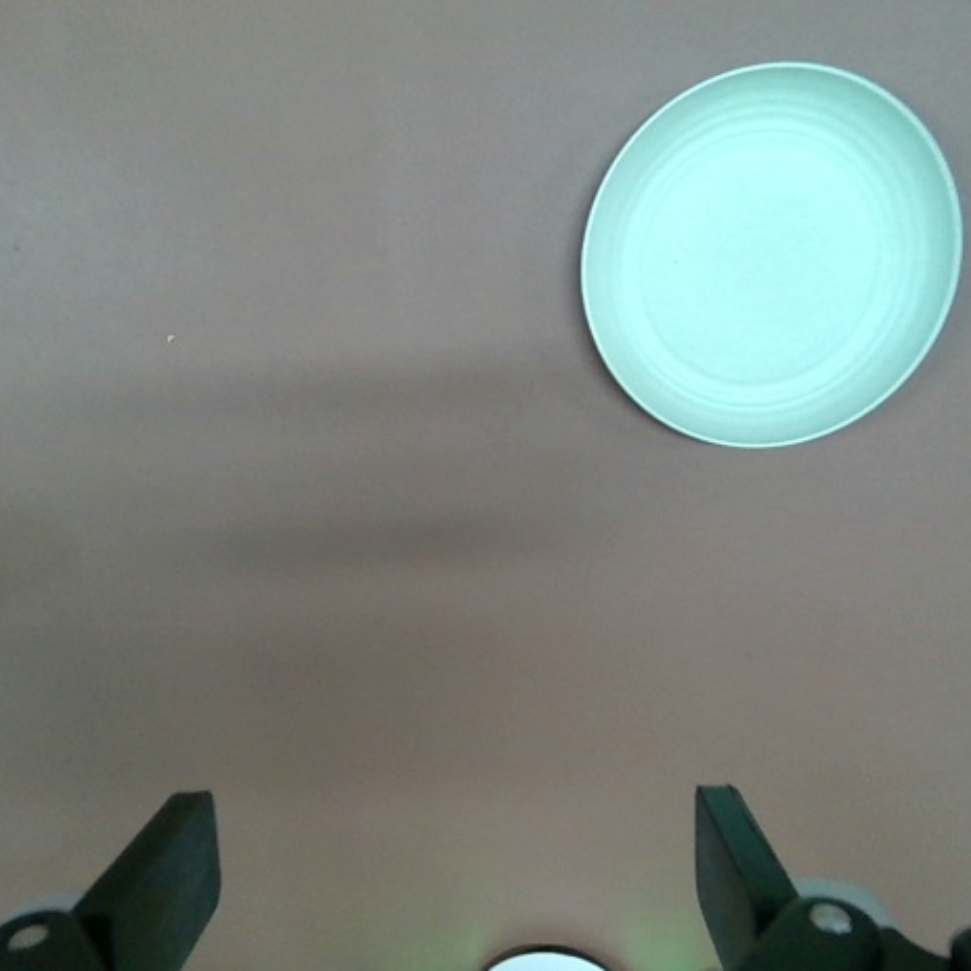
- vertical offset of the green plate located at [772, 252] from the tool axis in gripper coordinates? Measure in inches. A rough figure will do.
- up 7in
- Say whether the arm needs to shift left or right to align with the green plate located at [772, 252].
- right
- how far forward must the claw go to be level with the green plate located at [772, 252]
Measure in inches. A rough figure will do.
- 14in
